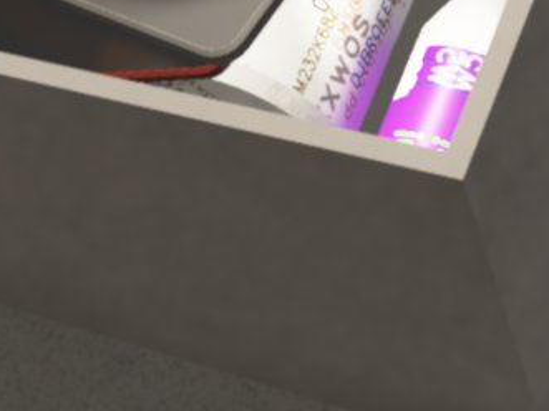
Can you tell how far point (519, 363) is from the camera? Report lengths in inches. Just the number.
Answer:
18.9
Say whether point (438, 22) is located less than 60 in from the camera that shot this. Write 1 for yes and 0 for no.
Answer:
1
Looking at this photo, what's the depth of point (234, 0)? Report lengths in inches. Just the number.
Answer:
21.2
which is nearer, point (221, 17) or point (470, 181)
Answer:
point (470, 181)
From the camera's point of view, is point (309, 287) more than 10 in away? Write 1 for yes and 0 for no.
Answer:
1
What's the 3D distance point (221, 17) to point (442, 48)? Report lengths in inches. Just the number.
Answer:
4.1
